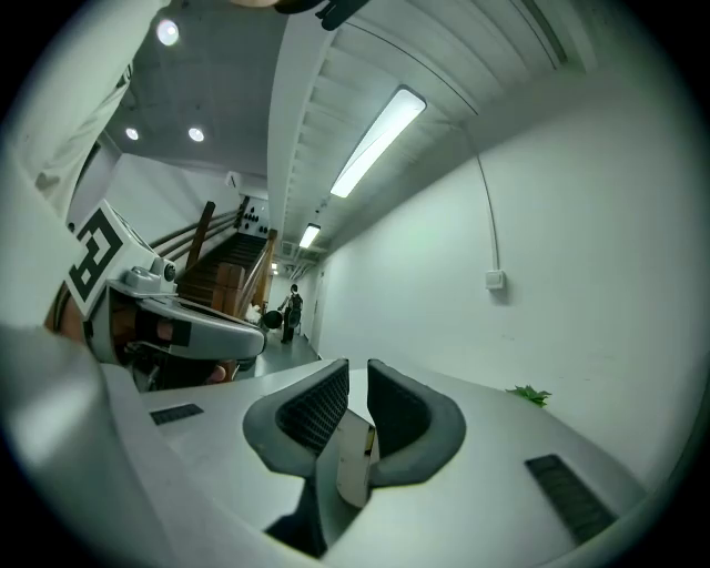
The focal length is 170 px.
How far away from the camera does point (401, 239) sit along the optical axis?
57.12 inches

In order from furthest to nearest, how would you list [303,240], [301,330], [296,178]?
1. [301,330]
2. [303,240]
3. [296,178]

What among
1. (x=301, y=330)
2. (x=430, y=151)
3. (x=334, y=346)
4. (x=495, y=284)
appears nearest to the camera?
(x=495, y=284)

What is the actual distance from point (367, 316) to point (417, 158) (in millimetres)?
1678

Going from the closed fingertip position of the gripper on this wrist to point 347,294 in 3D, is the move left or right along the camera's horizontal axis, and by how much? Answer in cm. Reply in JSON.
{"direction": "left", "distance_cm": 11.0}

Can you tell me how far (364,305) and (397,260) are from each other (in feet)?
2.208

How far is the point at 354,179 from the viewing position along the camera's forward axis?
1360mm

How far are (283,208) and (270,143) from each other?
1.208m

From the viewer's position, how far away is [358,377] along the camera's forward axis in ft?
2.837

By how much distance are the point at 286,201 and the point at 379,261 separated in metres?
1.744

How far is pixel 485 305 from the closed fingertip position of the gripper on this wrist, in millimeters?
897

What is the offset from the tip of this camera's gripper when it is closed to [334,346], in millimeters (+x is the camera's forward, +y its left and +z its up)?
(2355, 325, -941)

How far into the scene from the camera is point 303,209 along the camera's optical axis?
2659mm

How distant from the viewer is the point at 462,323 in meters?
0.814

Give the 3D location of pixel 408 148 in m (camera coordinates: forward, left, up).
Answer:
(1.257, -0.482, 1.227)

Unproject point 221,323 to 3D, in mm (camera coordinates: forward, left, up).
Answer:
(102, 99, -31)

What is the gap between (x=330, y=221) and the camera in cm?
293.8

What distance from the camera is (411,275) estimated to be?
126.1 centimetres

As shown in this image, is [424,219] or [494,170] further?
[424,219]

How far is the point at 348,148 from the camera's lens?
1387mm

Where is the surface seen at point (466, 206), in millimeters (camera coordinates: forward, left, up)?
(880, -685, 467)

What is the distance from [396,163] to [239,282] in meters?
1.770

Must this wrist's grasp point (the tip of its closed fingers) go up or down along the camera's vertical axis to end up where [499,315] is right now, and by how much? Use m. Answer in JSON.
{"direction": "down", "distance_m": 0.106}

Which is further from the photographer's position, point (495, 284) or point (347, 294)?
point (347, 294)

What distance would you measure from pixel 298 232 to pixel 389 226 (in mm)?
2566

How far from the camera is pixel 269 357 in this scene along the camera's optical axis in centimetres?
267.5
